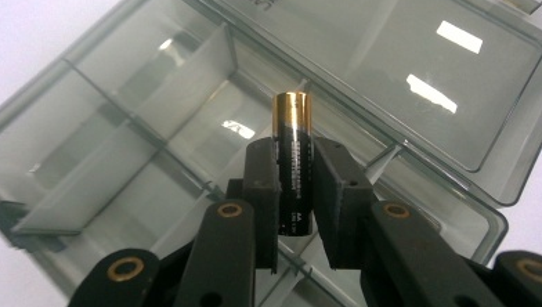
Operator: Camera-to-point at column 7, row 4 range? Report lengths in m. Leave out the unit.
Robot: 0.197
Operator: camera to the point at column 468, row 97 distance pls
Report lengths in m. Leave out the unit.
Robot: 0.169
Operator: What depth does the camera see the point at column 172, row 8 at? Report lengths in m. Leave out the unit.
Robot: 0.177
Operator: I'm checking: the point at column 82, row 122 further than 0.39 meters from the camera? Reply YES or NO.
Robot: NO
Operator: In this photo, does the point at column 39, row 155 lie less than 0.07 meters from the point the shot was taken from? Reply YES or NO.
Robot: NO
